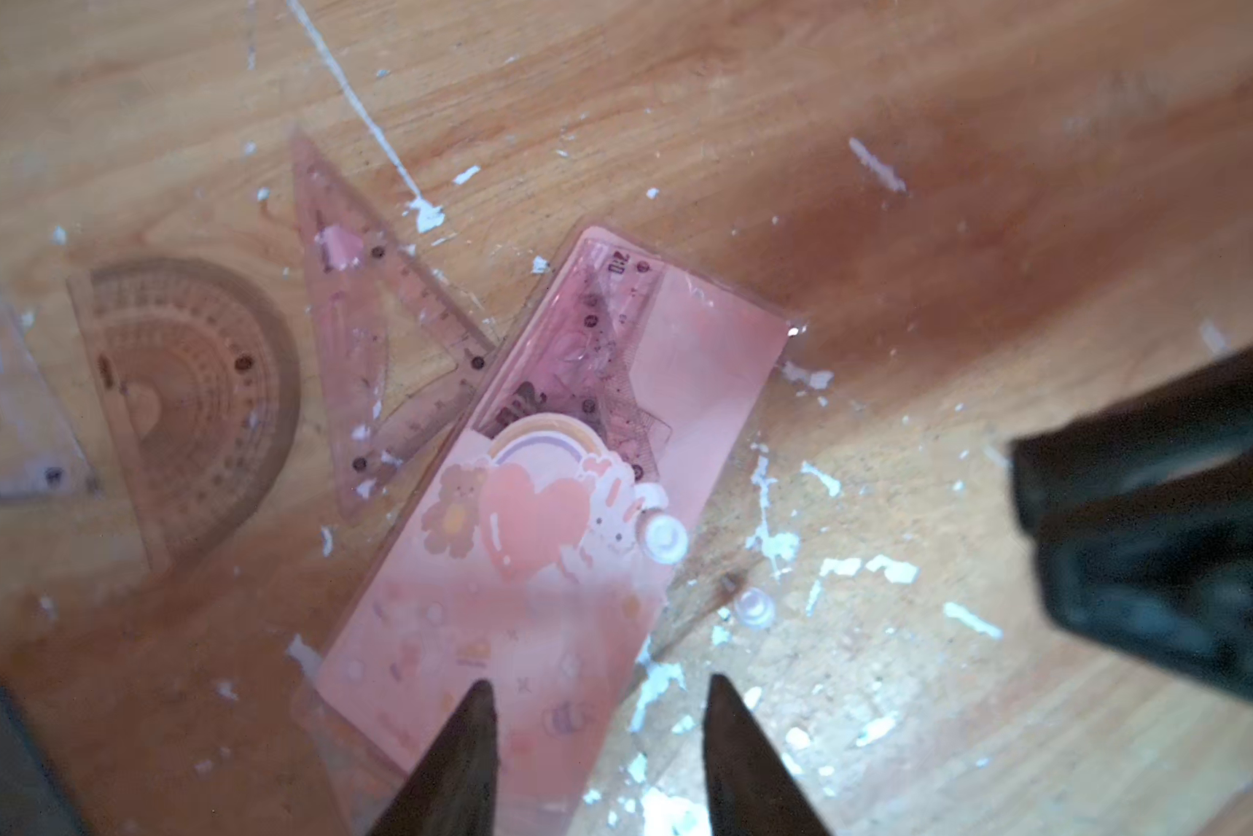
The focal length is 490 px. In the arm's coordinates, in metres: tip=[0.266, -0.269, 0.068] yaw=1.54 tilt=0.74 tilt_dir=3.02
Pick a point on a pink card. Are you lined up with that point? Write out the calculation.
Pink card: at (522, 575)
Where the gripper would land if it went straight down: (576, 654)
Offset right in the image ≈ -0.017 m
Offset up in the image ≈ 0.020 m
Image right, in the arm's axes = (cos(yaw), sin(yaw)) = (cos(1.54), sin(1.54)) = (0.031, 1.000)
Image up, in the arm's axes = (-sin(yaw), cos(yaw)) = (-1.000, 0.031)
Move = offset right * image right + offset up * image up = -0.017 * (0.031, 1.000) + 0.020 * (-1.000, 0.031) = (-0.021, -0.016) m
Target = tip + move = (0.266, -0.269) + (-0.021, -0.016) = (0.245, -0.285) m
Distance to move = sqrt((-0.021)^2 + (-0.016)^2) = 0.026 m
Lined up (within 0.02 m)? 0.026 >= 0.02, so no
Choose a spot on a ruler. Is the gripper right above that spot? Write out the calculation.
Ruler: at (362, 271)
Where the gripper would land if it went straight down: (576, 654)
Offset right in the image ≈ -0.075 m
Offset up in the image ≈ 0.115 m
Image right, in the arm's axes = (cos(yaw), sin(yaw)) = (cos(1.54), sin(1.54)) = (0.031, 1.000)
Image up, in the arm's axes = (-sin(yaw), cos(yaw)) = (-1.000, 0.031)
Move = offset right * image right + offset up * image up = -0.075 * (0.031, 1.000) + 0.115 * (-1.000, 0.031) = (-0.117, -0.071) m
Target = tip + move = (0.266, -0.269) + (-0.117, -0.071) = (0.149, -0.340) m
Distance to move = sqrt((-0.117)^2 + (-0.071)^2) = 0.137 m
Lined up (within 0.02 m)? 0.137 >= 0.02, so no
